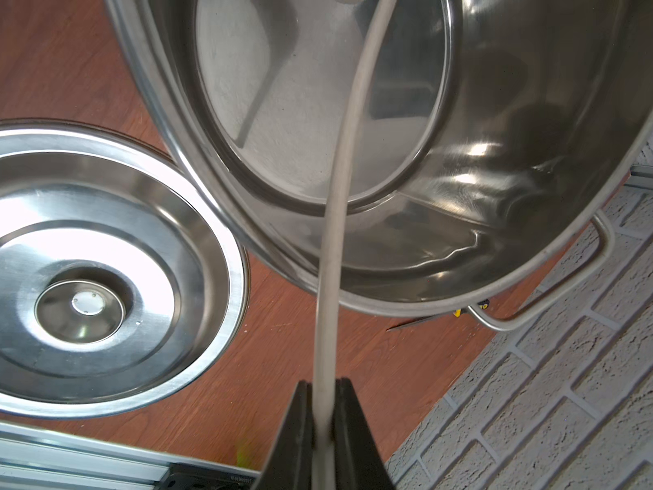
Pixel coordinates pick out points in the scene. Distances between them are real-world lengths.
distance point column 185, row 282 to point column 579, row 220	11.7 in
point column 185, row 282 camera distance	10.1 in
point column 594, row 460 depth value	14.5 in
